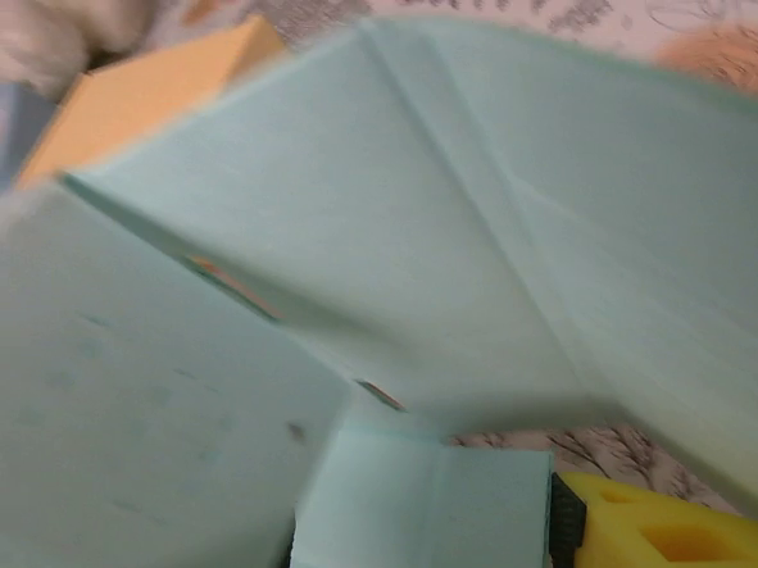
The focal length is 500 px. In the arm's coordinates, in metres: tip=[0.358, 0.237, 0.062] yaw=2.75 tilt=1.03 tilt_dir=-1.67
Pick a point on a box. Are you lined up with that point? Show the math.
Box: pixel (123, 101)
Going straight down, the gripper lands at: (498, 523)
Offset right in the image ≈ -0.160 m
Offset up in the image ≈ 0.204 m
Image right, in the arm's axes = (cos(yaw), sin(yaw)) = (cos(2.75), sin(2.75)) = (-0.924, 0.382)
Image up, in the arm's axes = (-sin(yaw), cos(yaw)) = (-0.382, -0.924)
Move = offset right × image right + offset up × image up = -0.160 × (-0.924, 0.382) + 0.204 × (-0.382, -0.924) = (0.070, -0.250) m
Target = tip + move = (0.358, 0.237) + (0.070, -0.250) = (0.428, -0.013) m
Length of the move = √(0.070² + (-0.250)²) = 0.260 m
Lined up (within 0.02 m)? 0.260 ≥ 0.02, so no
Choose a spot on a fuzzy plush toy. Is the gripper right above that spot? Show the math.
Fuzzy plush toy: pixel (53, 39)
Going straight down, the gripper lands at: (498, 523)
Offset right in the image ≈ -0.259 m
Offset up in the image ≈ 0.312 m
Image right, in the arm's axes = (cos(yaw), sin(yaw)) = (cos(2.75), sin(2.75)) = (-0.924, 0.382)
Image up, in the arm's axes = (-sin(yaw), cos(yaw)) = (-0.382, -0.924)
Move = offset right × image right + offset up × image up = -0.259 × (-0.924, 0.382) + 0.312 × (-0.382, -0.924) = (0.120, -0.387) m
Target = tip + move = (0.358, 0.237) + (0.120, -0.387) = (0.478, -0.150) m
Length of the move = √(0.120² + (-0.387)²) = 0.405 m
Lined up (within 0.02 m)? 0.405 ≥ 0.02, so no
